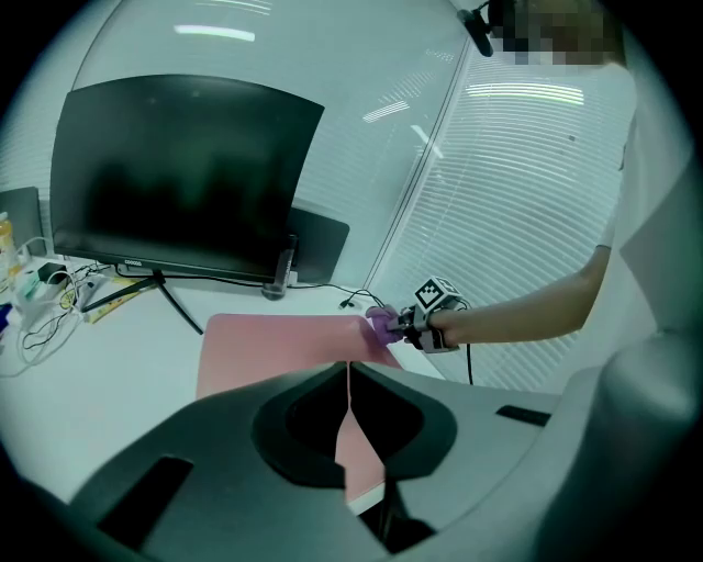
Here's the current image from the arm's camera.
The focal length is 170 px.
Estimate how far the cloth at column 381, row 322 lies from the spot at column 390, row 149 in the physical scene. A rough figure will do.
Somewhere around 23 inches.

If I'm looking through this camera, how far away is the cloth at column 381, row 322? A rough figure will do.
Its depth is about 18 inches.

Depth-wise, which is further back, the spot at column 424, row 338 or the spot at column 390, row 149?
That would be the spot at column 390, row 149.

